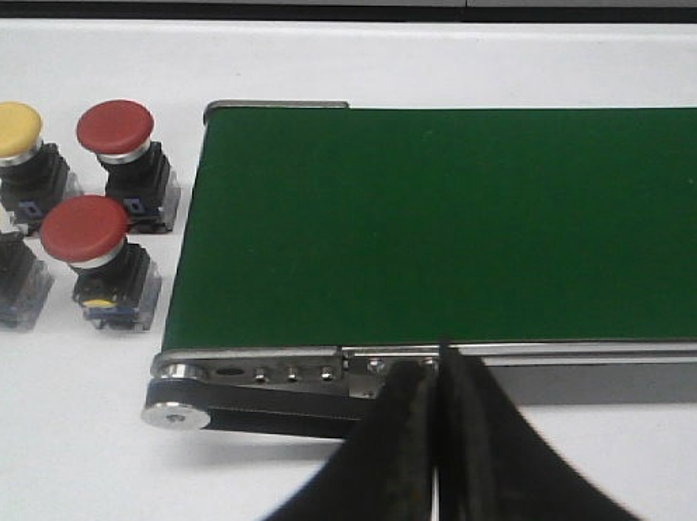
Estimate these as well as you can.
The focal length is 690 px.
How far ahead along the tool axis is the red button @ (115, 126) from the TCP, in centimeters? 27.4 cm from the fingertips.
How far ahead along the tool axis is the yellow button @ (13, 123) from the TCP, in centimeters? 27.4 cm from the fingertips.
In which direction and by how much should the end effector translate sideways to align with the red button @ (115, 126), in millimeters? 164 mm left.
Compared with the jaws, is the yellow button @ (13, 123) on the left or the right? It's left for the yellow button @ (13, 123).
